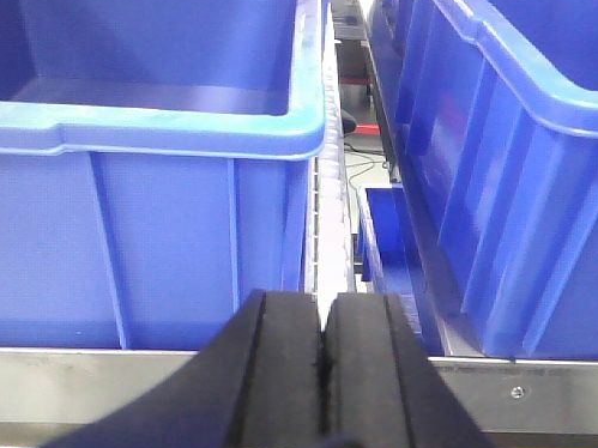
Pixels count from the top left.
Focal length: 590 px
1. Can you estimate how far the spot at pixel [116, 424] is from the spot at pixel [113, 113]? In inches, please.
The distance is about 8.3 in.
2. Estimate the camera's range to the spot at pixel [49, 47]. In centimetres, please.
Close to 67.4 cm.
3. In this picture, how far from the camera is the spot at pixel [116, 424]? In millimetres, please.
Somewhere near 72 mm.
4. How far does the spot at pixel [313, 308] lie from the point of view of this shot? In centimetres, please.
I'd estimate 10.9 cm.
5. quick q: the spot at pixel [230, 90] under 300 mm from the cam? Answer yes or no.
No.
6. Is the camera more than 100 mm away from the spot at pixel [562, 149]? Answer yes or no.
Yes.
